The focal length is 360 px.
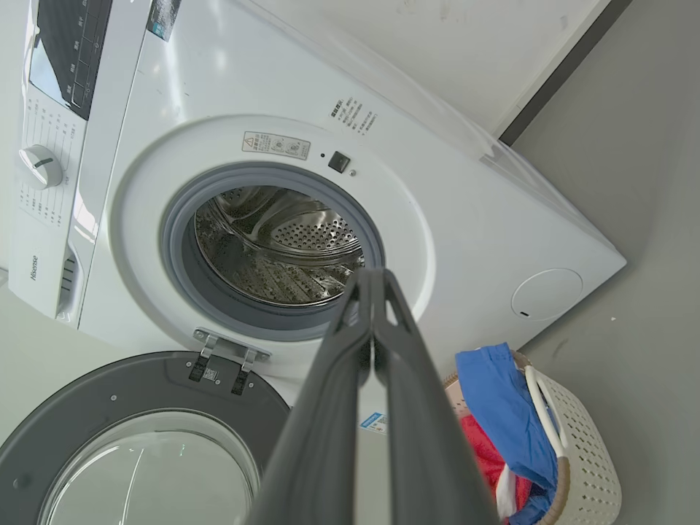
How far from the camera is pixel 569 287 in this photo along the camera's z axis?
0.55 metres

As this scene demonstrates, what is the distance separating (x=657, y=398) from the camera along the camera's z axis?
17.47 inches

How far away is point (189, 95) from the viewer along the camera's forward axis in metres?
0.40

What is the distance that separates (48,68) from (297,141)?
290 mm

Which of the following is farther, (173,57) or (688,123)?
(688,123)

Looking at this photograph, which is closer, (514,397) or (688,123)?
(514,397)

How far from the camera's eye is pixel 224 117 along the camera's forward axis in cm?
42.7

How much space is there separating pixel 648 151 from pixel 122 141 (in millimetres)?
825

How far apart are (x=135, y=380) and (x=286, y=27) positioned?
549 mm

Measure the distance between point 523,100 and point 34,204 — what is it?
1.07 m

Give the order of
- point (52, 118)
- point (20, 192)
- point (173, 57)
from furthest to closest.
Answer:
point (20, 192) > point (52, 118) > point (173, 57)

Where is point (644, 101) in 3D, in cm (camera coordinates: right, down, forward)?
(56.8, -31.0, 65.0)

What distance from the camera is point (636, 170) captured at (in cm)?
61.2

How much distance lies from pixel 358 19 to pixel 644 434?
98.9 centimetres

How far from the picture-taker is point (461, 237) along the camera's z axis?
50.1 cm

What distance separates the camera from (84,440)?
529mm

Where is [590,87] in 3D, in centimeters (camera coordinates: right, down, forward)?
(56.6, -41.3, 80.6)

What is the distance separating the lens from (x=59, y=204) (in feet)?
1.67

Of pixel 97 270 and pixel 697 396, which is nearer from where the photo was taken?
pixel 697 396

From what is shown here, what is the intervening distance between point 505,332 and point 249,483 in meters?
0.49

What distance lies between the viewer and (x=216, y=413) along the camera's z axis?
1.989 ft

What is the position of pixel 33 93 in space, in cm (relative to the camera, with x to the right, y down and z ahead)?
(-37.9, -20.2, 42.9)

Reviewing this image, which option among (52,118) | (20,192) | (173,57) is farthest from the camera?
(20,192)
